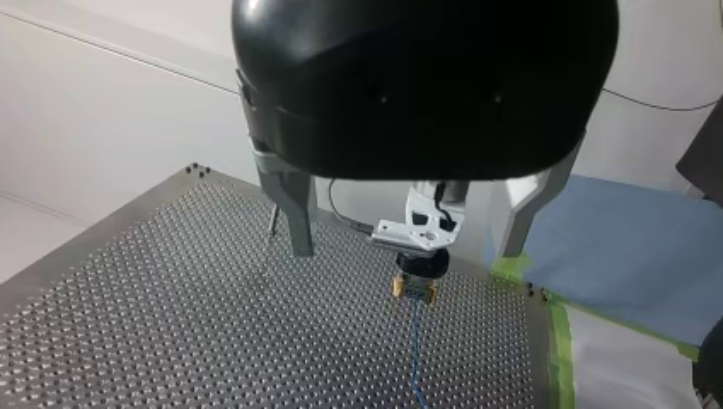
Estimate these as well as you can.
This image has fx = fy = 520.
From this vantage point, how far off is the spot at pixel x=45, y=220 in inches? A rough figure will do.
around 75 inches
Tell which is farther away: the spot at pixel x=633, y=280 or the spot at pixel x=652, y=178.
the spot at pixel x=652, y=178
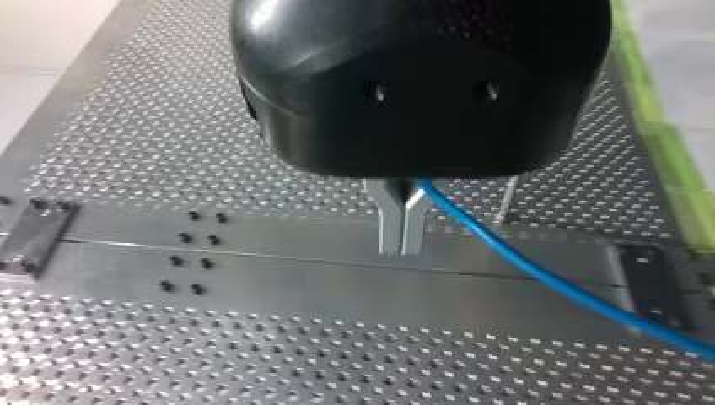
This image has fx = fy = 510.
From this vantage point, how far off is the spot at pixel x=665, y=191 in inches? A rough figure will do.
around 23 inches
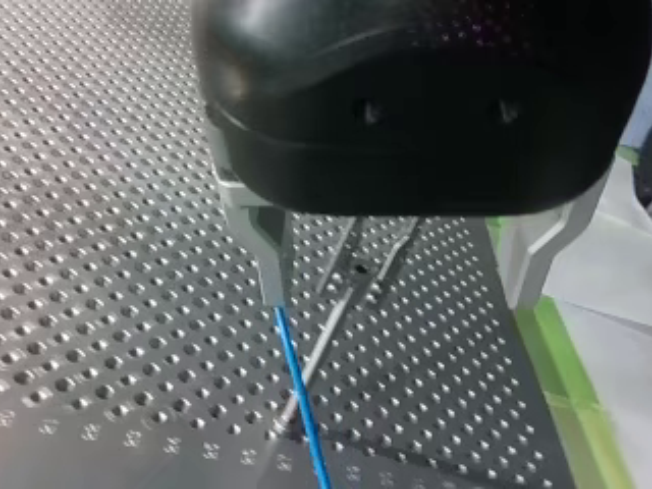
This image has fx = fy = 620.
From this vantage point, how far off is the spot at pixel x=92, y=445 in inches? A rough figure will do.
around 12 inches
